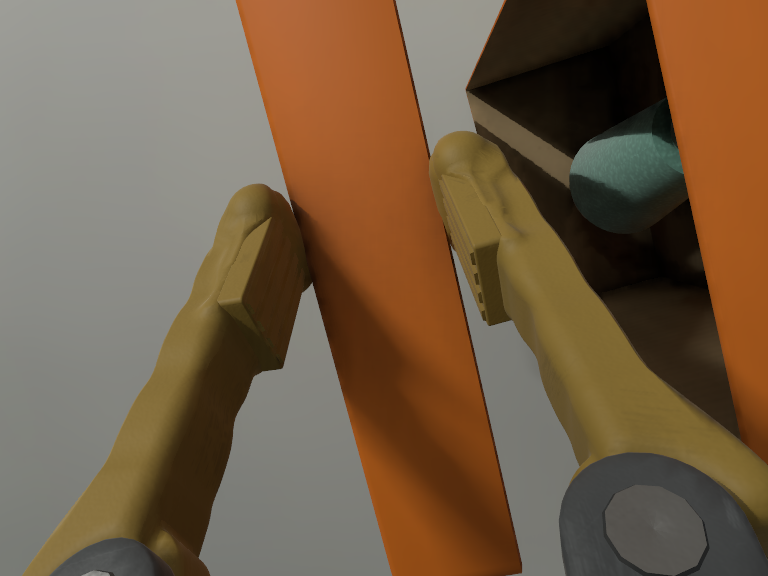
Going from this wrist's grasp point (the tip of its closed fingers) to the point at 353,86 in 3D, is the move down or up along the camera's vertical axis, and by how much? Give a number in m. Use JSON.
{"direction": "up", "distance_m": 0.028}

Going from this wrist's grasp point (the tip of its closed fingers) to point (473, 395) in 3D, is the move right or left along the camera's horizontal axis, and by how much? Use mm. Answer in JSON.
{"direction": "right", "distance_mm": 27}

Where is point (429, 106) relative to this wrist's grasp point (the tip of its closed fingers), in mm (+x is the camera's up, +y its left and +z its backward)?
(174, -53, -432)

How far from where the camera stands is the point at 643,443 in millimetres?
62

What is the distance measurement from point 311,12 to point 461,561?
145 millimetres

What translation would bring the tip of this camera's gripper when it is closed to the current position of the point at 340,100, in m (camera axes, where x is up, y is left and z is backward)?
(0.025, 0.006, 0.009)

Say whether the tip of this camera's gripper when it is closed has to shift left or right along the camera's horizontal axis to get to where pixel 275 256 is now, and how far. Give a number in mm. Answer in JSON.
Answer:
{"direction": "left", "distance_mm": 21}

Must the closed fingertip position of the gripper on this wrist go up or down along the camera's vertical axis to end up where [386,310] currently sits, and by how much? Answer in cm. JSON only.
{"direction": "down", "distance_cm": 2.5}

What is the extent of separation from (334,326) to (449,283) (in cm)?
3.1

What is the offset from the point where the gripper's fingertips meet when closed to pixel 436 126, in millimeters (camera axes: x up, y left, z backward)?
(154, -60, -435)

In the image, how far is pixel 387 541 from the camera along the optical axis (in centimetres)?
14.7

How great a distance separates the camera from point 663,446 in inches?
2.42

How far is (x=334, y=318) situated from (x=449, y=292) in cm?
3.0

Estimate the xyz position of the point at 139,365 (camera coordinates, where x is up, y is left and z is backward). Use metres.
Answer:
(-0.093, 0.294, -0.639)

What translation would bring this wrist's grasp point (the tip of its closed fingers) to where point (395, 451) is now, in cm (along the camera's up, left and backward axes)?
(-6.2, -0.7, -0.7)

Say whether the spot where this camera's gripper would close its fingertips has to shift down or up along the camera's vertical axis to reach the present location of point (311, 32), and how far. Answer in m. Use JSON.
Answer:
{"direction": "up", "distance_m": 0.040}

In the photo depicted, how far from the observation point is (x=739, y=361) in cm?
13.1

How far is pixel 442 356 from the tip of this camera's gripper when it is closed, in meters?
0.04

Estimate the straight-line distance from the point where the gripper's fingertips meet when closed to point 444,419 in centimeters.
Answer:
5.7

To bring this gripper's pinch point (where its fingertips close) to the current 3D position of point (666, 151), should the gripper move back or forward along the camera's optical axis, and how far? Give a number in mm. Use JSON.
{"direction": "forward", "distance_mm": 141}
